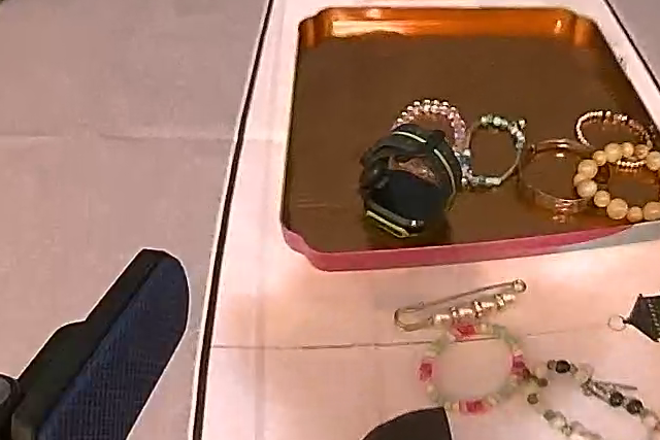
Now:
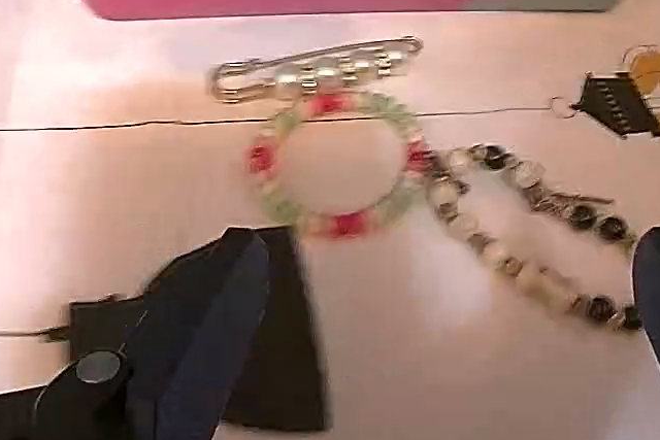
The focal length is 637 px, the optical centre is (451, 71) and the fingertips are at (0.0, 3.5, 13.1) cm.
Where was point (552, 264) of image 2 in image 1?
[590, 428]
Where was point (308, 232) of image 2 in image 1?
[453, 411]
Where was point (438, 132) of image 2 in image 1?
[532, 348]
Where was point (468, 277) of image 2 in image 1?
[544, 436]
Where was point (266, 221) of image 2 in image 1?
[430, 405]
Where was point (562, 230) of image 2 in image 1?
[602, 407]
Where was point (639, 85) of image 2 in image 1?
out of view
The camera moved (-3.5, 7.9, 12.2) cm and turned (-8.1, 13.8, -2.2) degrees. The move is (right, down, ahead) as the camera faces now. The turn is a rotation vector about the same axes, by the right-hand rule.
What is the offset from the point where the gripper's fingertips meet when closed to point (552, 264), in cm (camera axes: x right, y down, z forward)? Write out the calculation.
Same point in image 1: (590, 428)
Lens distortion: too large to triangulate
Depth ≈ 17.5 cm
Right of the camera ≈ 2.9 cm
Down from the camera ≈ 5.5 cm
Offset = (right, down, depth) − fingertips = (2.9, 5.5, 17.5) − (0.0, 3.5, 13.1) = (2.9, 2.0, 4.4) cm
Between the fingers? no
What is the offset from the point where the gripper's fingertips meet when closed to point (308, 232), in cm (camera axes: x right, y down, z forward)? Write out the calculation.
Same point in image 1: (453, 411)
Lens distortion: too large to triangulate
Depth ≈ 16.4 cm
Right of the camera ≈ -3.8 cm
Down from the camera ≈ 4.3 cm
Offset = (right, down, depth) − fingertips = (-3.8, 4.3, 16.4) − (0.0, 3.5, 13.1) = (-3.8, 0.8, 3.3) cm
Between the fingers? no
